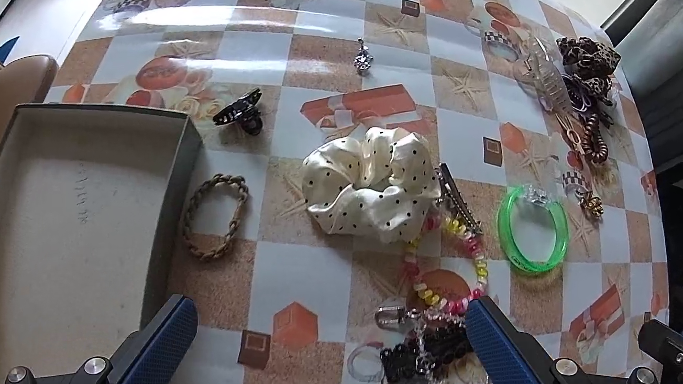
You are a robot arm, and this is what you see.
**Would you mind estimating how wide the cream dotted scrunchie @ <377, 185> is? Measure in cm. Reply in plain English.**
8.8 cm, roughly.

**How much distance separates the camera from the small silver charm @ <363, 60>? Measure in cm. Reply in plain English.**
It's 26.6 cm away.

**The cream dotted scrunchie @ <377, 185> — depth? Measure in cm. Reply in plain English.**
That's 21.0 cm.

